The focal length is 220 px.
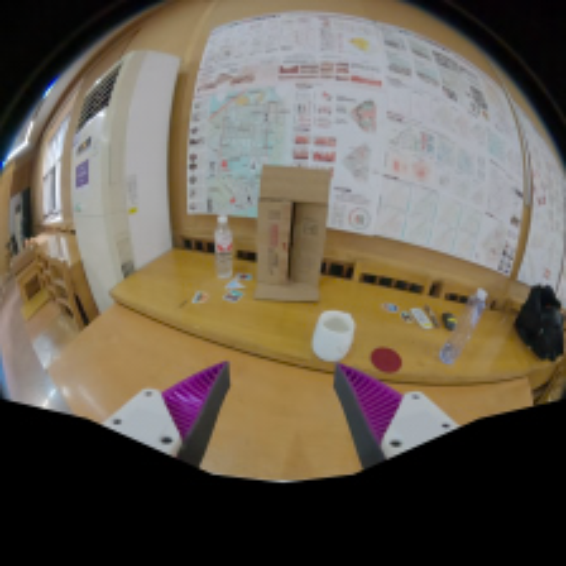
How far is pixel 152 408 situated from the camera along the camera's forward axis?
78 millimetres

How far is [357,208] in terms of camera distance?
2.508 feet

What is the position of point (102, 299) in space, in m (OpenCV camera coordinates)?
(-1.006, 0.096, 0.910)

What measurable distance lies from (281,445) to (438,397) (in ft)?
1.401

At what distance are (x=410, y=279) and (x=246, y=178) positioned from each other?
0.808 metres

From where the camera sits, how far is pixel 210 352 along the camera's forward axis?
0.551 m

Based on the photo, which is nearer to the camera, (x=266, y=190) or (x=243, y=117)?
(x=266, y=190)

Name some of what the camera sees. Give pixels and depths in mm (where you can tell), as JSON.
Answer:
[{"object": "long wooden counter", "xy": [279, 329], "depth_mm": 588}, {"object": "white poster-covered wall", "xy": [380, 114], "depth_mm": 570}, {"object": "wooden table", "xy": [266, 380], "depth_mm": 493}, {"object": "water bottle", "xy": [223, 248]}, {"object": "white cup", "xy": [334, 334], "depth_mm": 444}]

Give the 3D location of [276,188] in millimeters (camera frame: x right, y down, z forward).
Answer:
(-20, -283, 625)

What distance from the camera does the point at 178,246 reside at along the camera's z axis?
1095 millimetres

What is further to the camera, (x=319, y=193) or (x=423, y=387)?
(x=319, y=193)

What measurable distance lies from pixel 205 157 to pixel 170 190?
0.267m

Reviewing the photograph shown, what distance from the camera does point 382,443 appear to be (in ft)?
0.205

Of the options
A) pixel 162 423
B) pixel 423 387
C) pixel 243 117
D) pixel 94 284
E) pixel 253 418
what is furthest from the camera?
pixel 94 284

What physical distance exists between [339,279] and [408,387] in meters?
0.511

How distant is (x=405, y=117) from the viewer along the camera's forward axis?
54.0cm

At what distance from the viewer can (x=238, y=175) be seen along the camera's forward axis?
83.6 cm

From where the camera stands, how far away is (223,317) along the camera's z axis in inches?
24.19
